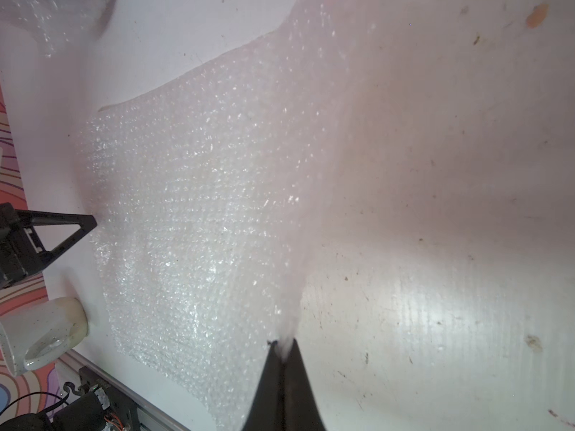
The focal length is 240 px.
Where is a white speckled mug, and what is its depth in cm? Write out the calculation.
Position in the image: (43, 331)
Edges: (32, 305), (53, 361)
Apparent span = √((53 − 32)² + (361 − 305)²) = 60 px
Physical span ≈ 9.0 cm
Depth = focal length × physical span ÷ apparent span = 240 × 9.0 ÷ 60 = 36.0 cm
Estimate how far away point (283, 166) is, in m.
0.17
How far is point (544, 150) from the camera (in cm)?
10.8
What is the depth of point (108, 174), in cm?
30.7
